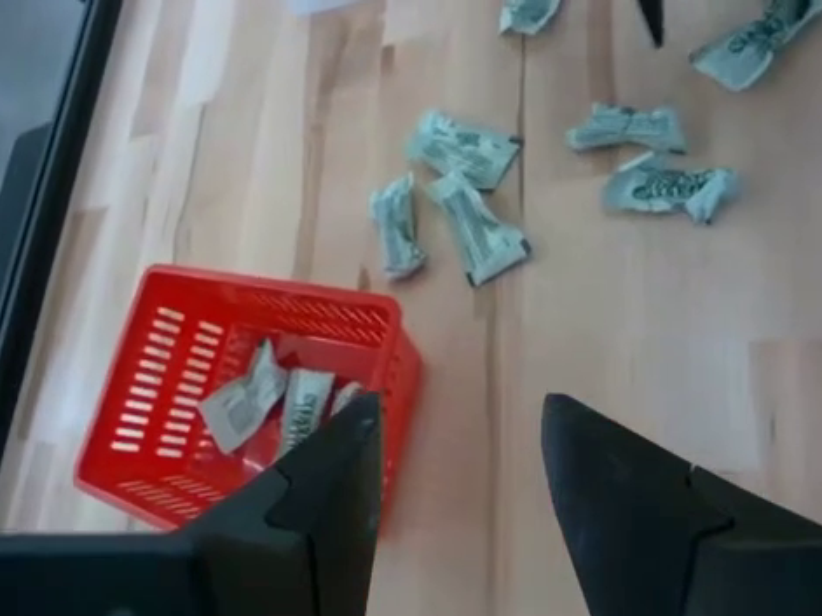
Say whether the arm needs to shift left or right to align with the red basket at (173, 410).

left

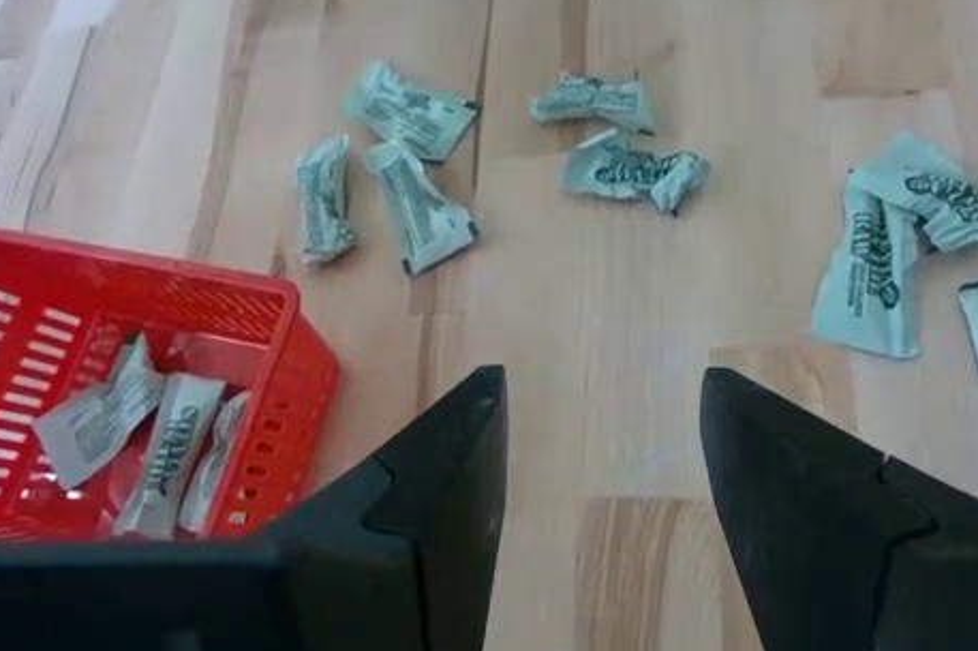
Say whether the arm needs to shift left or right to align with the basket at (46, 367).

left

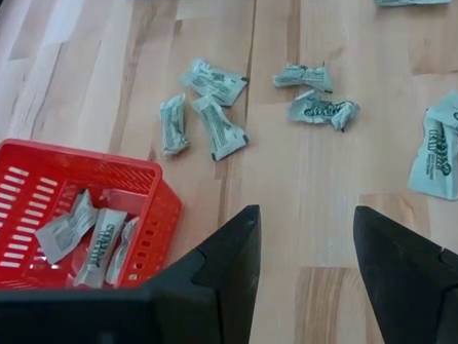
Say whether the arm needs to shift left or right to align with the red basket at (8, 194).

left

